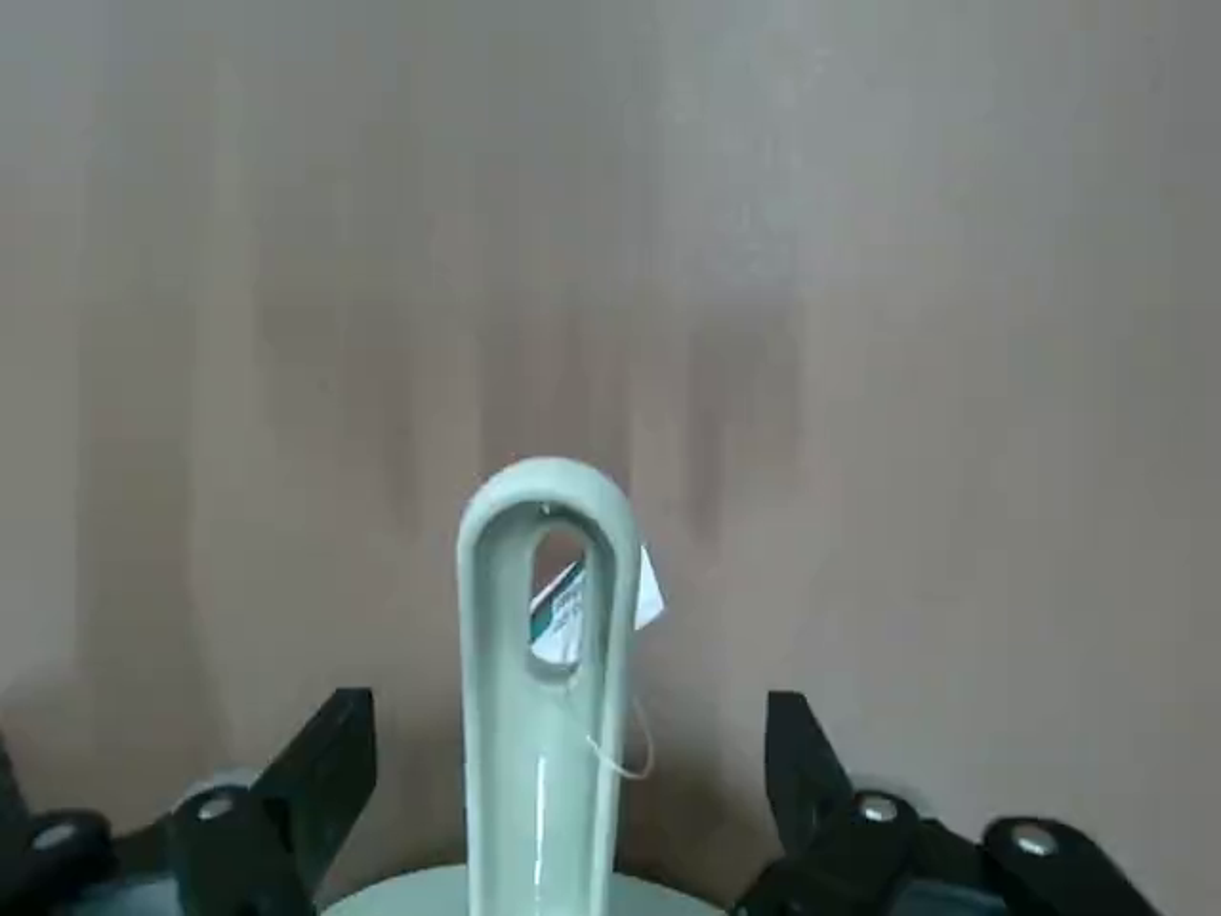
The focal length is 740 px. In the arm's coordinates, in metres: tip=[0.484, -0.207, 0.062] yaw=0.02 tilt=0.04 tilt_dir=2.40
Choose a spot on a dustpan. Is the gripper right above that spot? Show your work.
Dustpan: pixel (540, 728)
Spot straight below the gripper: (574, 708)
Offset right in the picture ≈ -0.007 m
Offset up in the picture ≈ -0.003 m
Picture right, in the arm's axes = (cos(yaw), sin(yaw)) = (cos(0.02), sin(0.02)) = (1.000, 0.020)
Picture up, in the arm's axes = (-sin(yaw), cos(yaw)) = (-0.020, 1.000)
Move = offset right · picture right + offset up · picture up = -0.007 · (1.000, 0.020) + (-0.003) · (-0.020, 1.000) = (-0.007, -0.003) m
Goal = tip + move = (0.484, -0.207) + (-0.007, -0.003) = (0.477, -0.210) m
Distance to move = √((-0.007)² + (-0.003)²) = 0.008 m
Lined up (within 0.02 m)? 0.008 < 0.02, so yes
